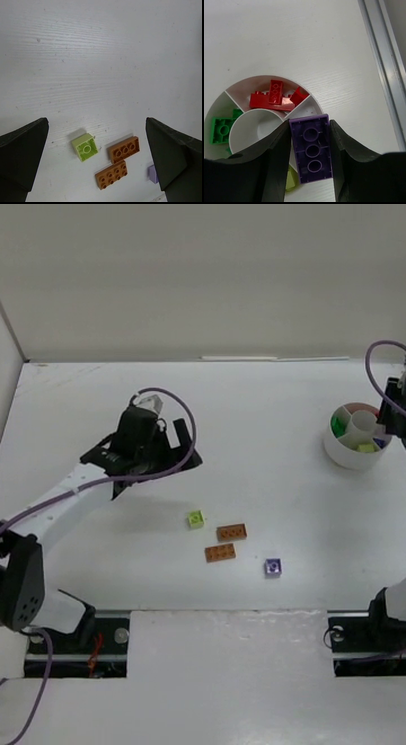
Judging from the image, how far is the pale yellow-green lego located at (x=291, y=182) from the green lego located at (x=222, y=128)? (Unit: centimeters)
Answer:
10.5 cm
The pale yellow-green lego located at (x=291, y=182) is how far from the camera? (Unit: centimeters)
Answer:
19.3 cm
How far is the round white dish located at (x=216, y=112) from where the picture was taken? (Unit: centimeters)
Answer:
20.5 cm
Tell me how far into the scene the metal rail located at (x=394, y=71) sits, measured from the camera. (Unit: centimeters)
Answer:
30.9 cm
